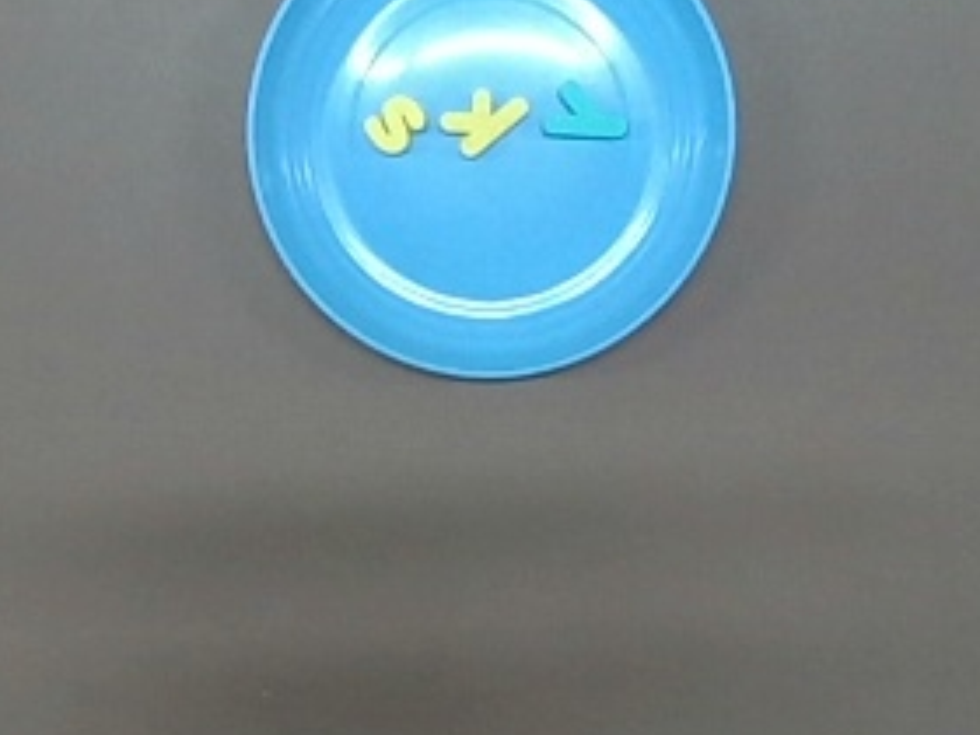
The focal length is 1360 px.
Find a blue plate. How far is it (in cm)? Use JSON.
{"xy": [491, 327], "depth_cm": 57.3}
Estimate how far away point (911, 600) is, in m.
0.604
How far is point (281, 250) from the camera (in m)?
0.560
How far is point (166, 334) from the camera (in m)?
0.590
